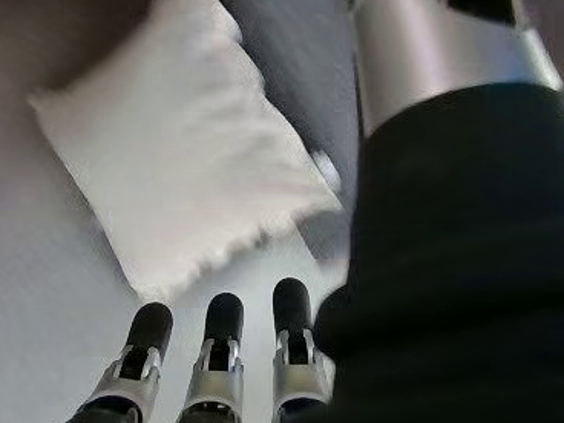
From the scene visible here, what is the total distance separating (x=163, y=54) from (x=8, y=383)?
1.564ft

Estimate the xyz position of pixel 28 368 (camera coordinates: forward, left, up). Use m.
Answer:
(0.625, 0.339, -0.211)

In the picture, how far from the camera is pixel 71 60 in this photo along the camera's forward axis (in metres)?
0.846

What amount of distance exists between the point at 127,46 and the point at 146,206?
0.228m

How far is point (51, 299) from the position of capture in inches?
26.65

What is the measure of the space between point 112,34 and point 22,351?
631 millimetres

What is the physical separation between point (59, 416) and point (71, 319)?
128mm

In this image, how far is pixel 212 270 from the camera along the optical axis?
0.924m

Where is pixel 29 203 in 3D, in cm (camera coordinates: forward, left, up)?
(70.2, 38.3, 1.2)

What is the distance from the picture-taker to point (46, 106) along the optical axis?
734 mm

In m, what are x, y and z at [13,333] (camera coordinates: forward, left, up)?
(0.627, 0.362, -0.165)

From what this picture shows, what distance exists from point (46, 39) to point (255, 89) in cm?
44.6

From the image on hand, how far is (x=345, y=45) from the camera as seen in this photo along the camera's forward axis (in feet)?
2.603

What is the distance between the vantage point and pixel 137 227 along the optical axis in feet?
2.251

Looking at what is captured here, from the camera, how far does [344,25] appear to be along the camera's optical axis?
2.685ft

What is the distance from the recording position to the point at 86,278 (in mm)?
722

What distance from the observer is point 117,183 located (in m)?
0.670

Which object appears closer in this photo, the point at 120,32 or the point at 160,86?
the point at 160,86

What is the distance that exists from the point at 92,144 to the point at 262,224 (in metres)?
0.274

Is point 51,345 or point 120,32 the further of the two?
point 120,32
